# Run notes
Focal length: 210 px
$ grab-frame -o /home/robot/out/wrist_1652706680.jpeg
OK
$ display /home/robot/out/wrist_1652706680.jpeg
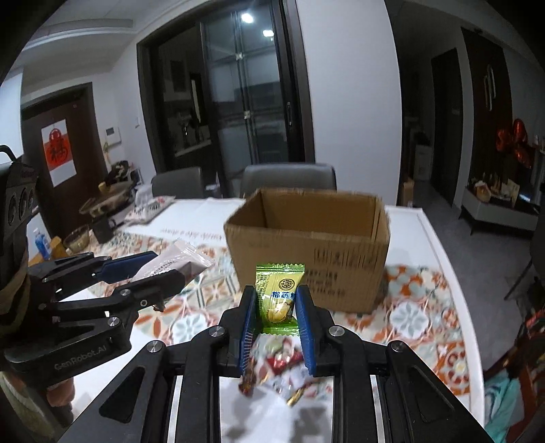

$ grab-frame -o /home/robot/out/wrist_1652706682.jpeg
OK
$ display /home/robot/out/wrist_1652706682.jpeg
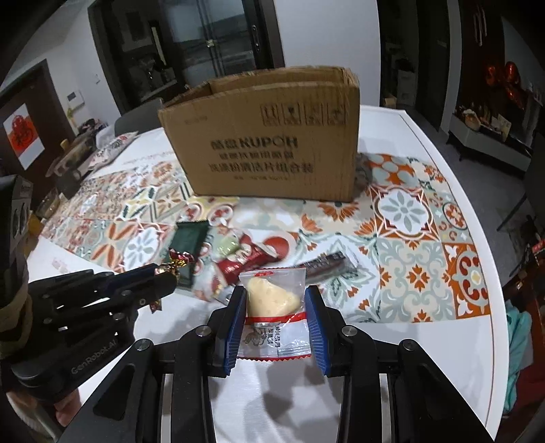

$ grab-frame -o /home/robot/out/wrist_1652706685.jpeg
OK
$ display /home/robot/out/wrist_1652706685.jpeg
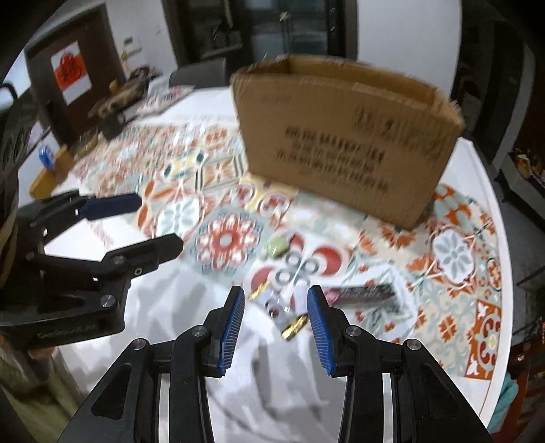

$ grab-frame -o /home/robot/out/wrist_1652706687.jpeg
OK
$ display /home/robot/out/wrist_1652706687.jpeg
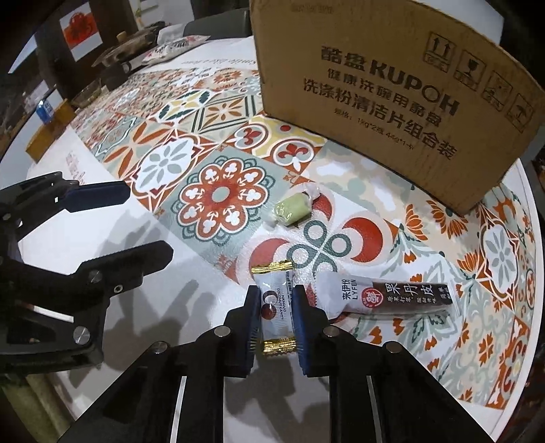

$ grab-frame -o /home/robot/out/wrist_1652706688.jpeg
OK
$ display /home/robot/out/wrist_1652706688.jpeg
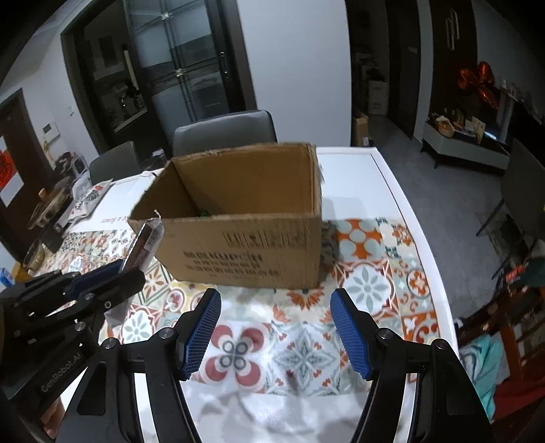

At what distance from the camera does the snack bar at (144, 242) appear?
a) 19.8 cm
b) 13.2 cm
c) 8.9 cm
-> b
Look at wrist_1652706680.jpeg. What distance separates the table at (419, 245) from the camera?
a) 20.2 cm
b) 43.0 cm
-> b
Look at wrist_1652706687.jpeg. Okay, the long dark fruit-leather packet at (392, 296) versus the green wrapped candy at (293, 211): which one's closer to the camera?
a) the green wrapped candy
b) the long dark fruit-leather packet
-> b
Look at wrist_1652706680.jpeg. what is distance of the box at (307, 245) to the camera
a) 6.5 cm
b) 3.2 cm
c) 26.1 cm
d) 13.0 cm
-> c
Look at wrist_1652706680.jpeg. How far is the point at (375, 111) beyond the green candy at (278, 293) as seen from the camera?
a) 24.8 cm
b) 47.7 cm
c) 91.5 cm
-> c
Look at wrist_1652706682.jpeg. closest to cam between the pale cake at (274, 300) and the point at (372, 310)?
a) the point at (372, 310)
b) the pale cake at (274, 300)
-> b
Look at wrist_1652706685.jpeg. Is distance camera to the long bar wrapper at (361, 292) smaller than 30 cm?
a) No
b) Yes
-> b
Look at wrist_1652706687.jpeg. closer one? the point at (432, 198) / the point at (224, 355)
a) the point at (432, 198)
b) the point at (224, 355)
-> b
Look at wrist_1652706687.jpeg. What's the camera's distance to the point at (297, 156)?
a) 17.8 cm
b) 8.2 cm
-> a
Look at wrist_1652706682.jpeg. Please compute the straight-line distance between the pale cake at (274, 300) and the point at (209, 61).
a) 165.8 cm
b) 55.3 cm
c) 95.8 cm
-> a
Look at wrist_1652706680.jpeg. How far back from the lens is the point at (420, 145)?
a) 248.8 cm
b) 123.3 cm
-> a
